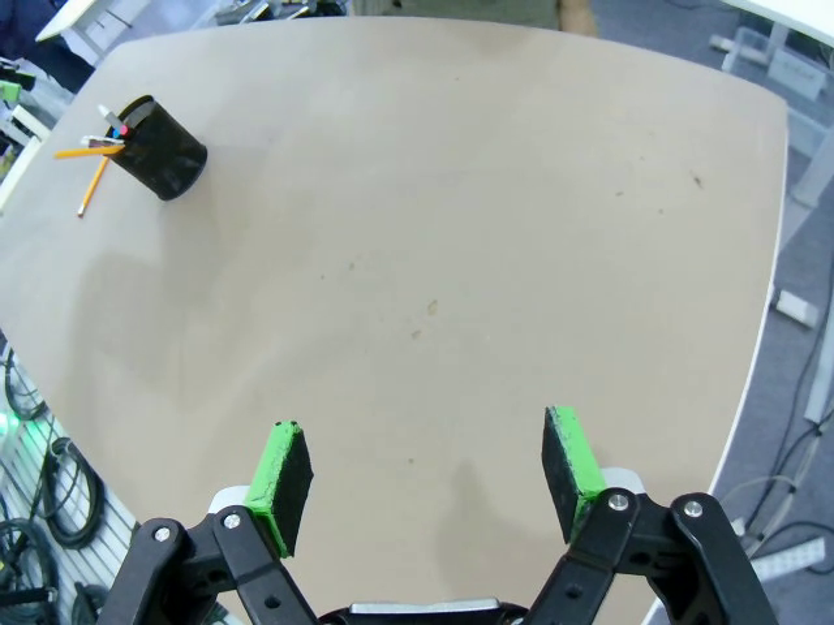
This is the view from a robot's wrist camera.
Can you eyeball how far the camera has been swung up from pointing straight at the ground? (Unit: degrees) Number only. 26
